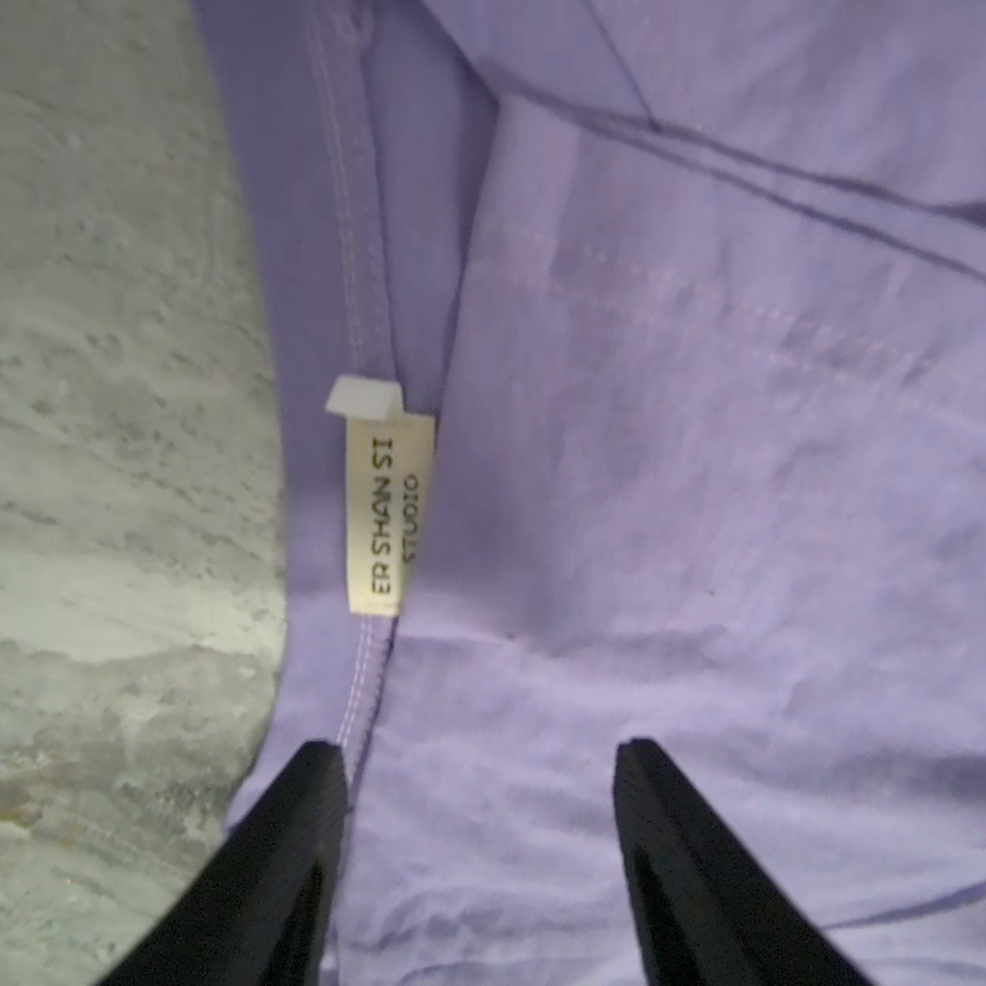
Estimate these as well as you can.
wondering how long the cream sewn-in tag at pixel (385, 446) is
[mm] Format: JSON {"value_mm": 39}
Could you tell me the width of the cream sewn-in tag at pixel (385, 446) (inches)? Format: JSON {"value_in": 0.6}
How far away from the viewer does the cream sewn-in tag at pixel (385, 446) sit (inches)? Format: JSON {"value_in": 4.1}
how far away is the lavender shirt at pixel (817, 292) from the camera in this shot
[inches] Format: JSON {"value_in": 3.4}
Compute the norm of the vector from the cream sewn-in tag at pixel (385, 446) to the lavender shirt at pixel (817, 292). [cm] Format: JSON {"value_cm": 7.7}
